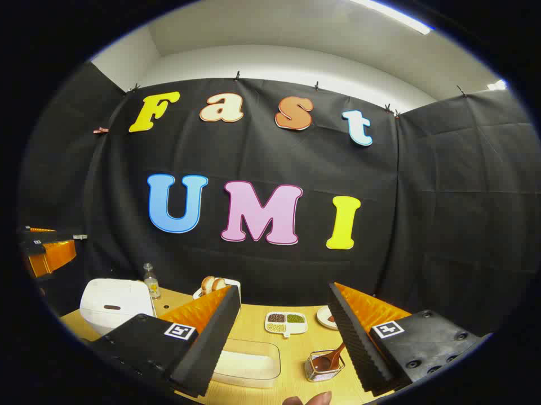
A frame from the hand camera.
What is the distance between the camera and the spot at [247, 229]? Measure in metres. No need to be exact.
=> 0.82 m
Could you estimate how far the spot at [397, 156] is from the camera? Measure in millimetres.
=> 970 mm
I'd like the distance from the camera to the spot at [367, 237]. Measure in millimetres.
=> 874 mm
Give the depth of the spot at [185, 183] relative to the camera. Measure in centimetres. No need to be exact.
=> 80 cm
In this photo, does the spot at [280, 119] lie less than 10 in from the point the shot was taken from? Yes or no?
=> no
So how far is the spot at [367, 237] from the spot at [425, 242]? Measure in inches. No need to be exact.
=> 14 in
